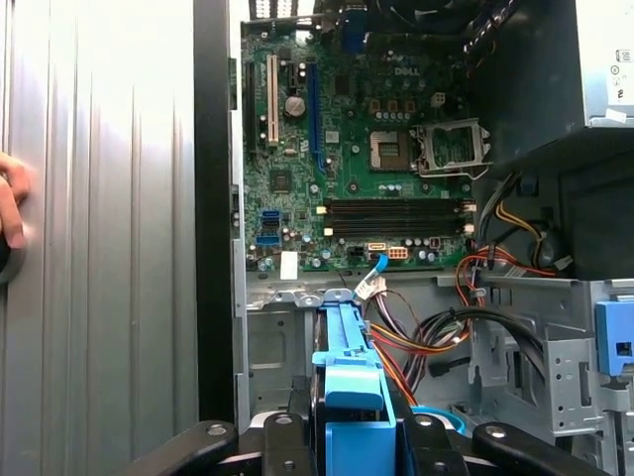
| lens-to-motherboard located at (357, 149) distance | 39.0 centimeters |
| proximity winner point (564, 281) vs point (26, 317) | point (564, 281) |
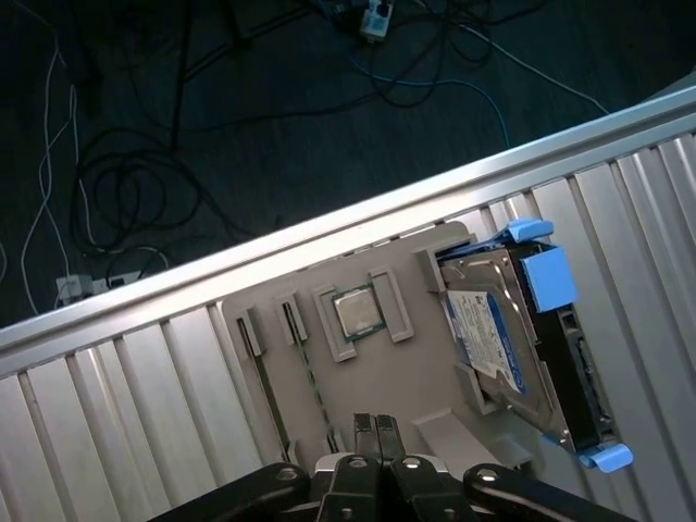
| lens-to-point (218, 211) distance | 118.3 centimeters |
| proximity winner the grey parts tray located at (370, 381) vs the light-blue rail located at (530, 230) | the light-blue rail |
